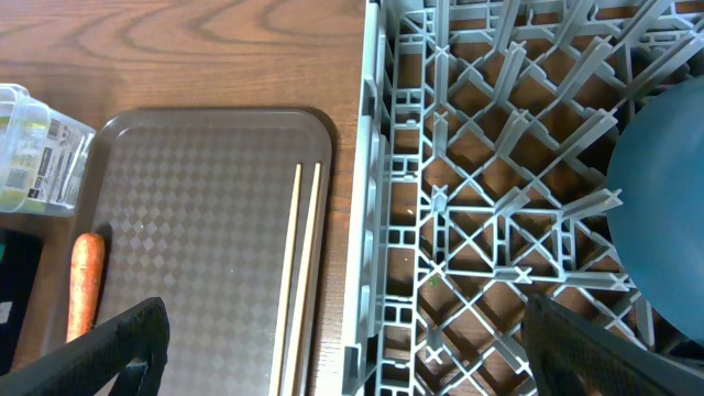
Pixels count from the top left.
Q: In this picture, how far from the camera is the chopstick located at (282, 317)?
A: 34.1 centimeters.
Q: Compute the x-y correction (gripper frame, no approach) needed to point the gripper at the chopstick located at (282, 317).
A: Left: 6.5 centimeters; down: 17.6 centimeters.
